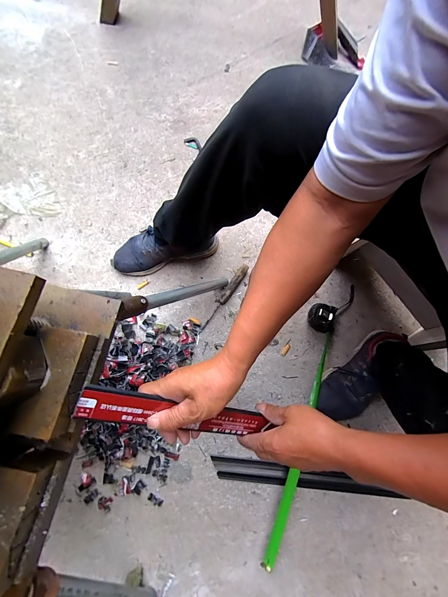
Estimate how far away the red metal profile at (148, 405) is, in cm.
34.1
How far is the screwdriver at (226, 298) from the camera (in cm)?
67.4
